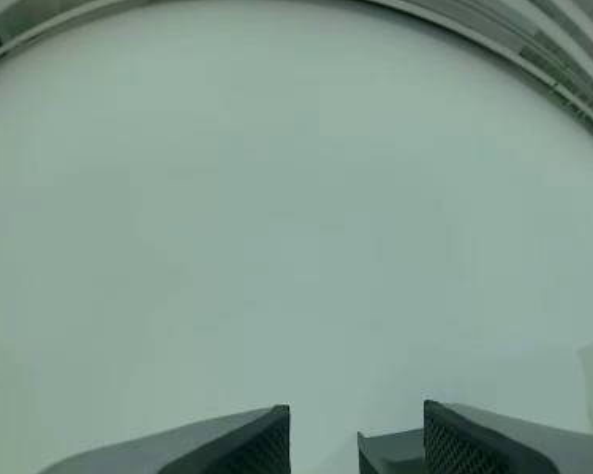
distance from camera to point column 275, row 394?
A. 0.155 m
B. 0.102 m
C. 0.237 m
C
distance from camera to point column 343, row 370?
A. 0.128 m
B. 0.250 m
B
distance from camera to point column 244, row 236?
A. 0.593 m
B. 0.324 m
B
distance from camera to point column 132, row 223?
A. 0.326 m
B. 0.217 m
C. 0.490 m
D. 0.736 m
A
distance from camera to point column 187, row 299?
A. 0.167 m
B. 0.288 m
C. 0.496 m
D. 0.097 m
B
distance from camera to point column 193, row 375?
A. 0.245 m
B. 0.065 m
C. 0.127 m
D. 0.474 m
A
